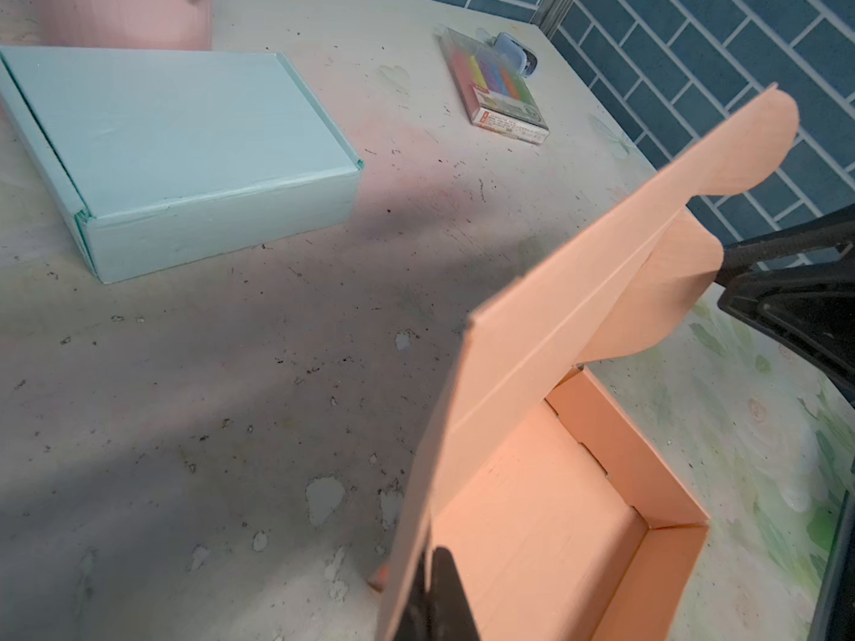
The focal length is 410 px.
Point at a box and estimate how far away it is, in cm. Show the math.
Pixel: (191, 153)
Edges: (36, 165), (312, 93)
Span in pixels = √((312 - 36)² + (165 - 93)²) = 285 px
Real span ≈ 15.6 cm
Depth = focal length × real span / span in pixels = 410 × 15.6 / 285 = 22.4 cm
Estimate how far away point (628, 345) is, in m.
0.215
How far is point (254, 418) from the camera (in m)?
0.203
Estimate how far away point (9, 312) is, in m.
0.181
